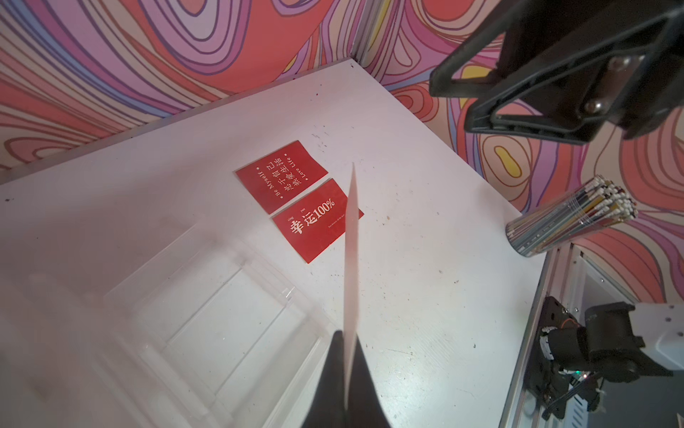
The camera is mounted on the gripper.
Question: Can you estimate how long the red postcard at (276, 177) is?
Answer: 0.140 metres.

Question: At what distance from the camera does the red postcard at (276, 177) appear?
Answer: 0.443 metres.

Question: How wide must the gripper open to fit around the red postcard at (276, 177)?
Answer: 0.095 metres.

